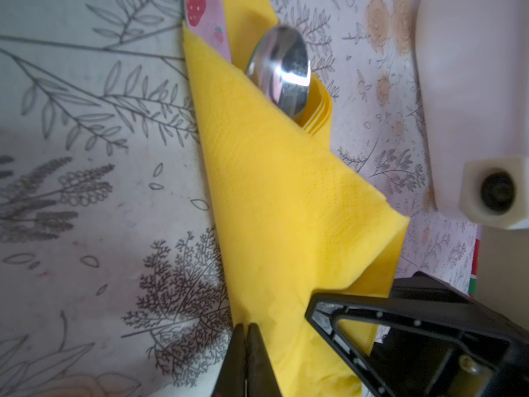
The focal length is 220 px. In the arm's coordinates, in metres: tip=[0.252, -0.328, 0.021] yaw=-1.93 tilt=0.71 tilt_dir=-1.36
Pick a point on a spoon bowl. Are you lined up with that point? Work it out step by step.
Spoon bowl: pixel (279, 68)
Where the gripper would land if it went straight down: (230, 322)
Error right in the picture: about 0.009 m
Error up in the picture: about 0.099 m
Picture right, in the arm's axes = (cos(yaw), sin(yaw)) = (cos(-1.93), sin(-1.93)) = (-0.352, -0.936)
Picture up, in the arm's axes = (-sin(yaw), cos(yaw)) = (0.936, -0.352)
Move = error right * picture right + error up * picture up = 0.009 * (-0.352, -0.936) + 0.099 * (0.936, -0.352) = (0.089, -0.043) m
Target = tip + move = (0.252, -0.328) + (0.089, -0.043) = (0.341, -0.371) m
Distance to move = sqrt(0.089^2 + (-0.043)^2) = 0.099 m
Lined up (within 0.02 m)? 0.099 >= 0.02, so no
